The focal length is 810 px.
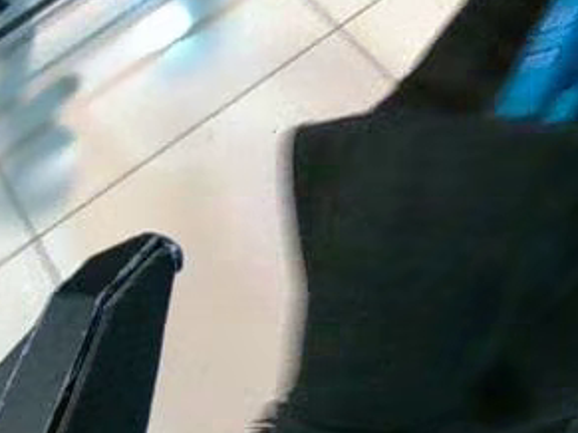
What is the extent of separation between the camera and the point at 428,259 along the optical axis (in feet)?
0.356

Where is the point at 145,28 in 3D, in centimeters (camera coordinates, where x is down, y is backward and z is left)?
(-27.4, -117.4, 20.7)

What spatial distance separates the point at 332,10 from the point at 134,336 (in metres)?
1.052

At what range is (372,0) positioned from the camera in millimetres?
1087

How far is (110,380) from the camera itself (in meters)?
0.087

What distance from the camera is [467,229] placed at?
0.352ft

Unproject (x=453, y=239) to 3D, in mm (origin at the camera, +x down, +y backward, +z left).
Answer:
(3, -108, -22)

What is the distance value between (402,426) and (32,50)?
119.6cm

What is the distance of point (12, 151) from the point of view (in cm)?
110.9

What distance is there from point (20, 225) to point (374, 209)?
98.7cm

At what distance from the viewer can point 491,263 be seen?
110 mm

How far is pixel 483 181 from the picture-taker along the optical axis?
108 millimetres

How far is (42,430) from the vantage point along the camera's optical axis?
2.96 inches

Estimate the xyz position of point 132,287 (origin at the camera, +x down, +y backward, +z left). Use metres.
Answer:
(0.008, -0.094, 0.018)

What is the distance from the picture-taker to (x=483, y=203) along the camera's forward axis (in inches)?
4.23
